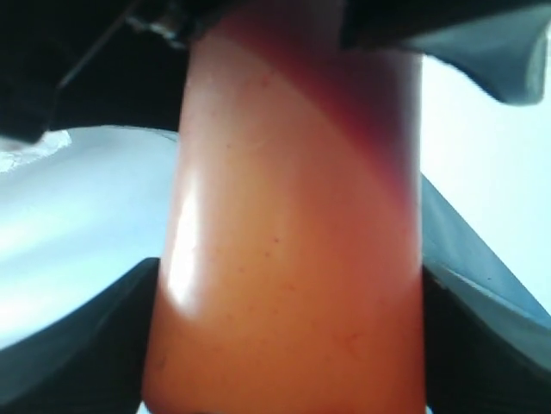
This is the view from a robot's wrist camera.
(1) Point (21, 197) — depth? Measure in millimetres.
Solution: The camera is 877mm from point (21, 197).
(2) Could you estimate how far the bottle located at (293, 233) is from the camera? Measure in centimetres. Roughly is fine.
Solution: Its depth is about 8cm.
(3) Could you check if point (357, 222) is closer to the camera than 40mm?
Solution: nope
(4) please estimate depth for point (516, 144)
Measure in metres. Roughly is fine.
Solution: 0.35m or so.
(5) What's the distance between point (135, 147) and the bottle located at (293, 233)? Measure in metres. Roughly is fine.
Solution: It comes to 0.94m.
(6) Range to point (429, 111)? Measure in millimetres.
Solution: Looks like 398mm.
